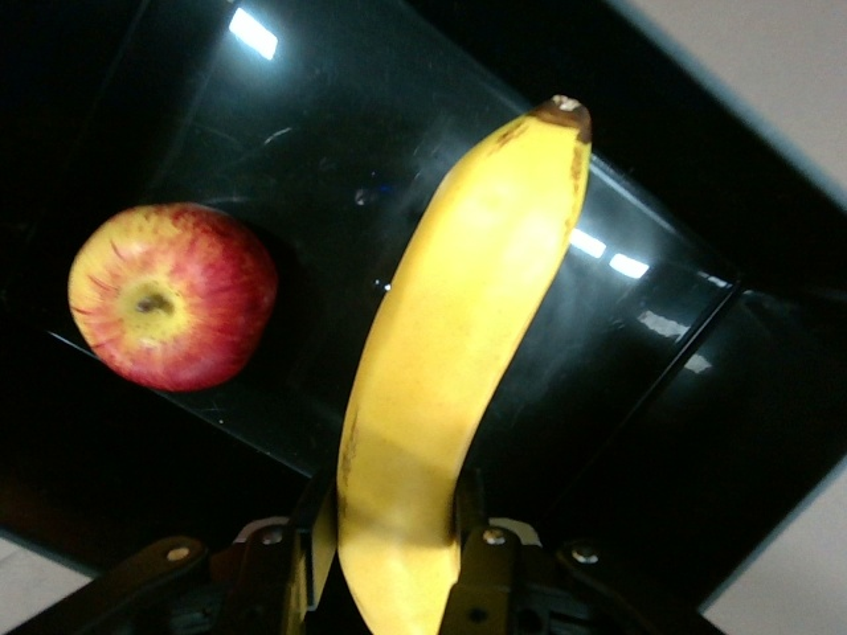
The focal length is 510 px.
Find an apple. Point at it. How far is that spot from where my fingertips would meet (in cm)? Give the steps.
Where the fingertips would meet: at (395, 517), depth ~ 16.4 cm
Apple: at (174, 314), depth ~ 18.3 cm
Forward = object depth - fingertip depth = 18.3 - 16.4 = 1.9 cm
Right of the fingertips ~ -8.1 cm
Down from the fingertips ~ -6.5 cm
Straight-line distance = sqrt(forward**2 + right**2 + down**2) = sqrt(1.9**2 + (-8.1)**2 + (-6.5)**2) = 10.6 cm
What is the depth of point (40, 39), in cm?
18.5
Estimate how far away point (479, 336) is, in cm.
12.9
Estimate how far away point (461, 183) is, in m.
0.127
